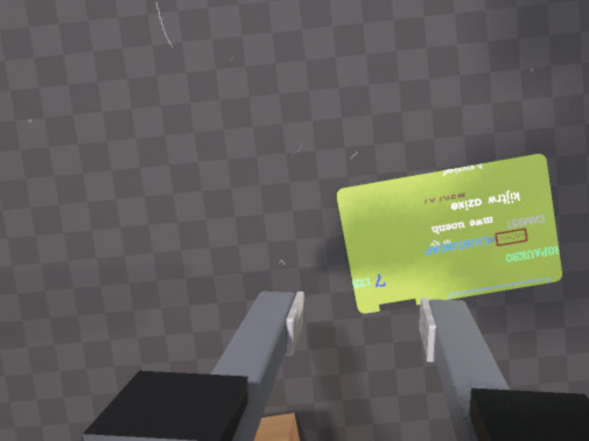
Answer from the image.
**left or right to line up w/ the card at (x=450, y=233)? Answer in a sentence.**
To center on the card at (x=450, y=233), the arm must translate right.

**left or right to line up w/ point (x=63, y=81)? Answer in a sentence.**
To center on point (x=63, y=81), the arm must translate left.

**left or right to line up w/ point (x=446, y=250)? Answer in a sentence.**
To center on point (x=446, y=250), the arm must translate right.

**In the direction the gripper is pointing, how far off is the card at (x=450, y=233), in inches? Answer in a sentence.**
The remaining forward travel before the fingers are even with the card at (x=450, y=233) is 1.5 inches.

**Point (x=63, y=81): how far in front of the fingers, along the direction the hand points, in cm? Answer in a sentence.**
The along-axis distance from the fingertips to point (x=63, y=81) works out to 3.6 centimetres.

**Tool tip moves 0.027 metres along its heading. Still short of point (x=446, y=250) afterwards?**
Yes.

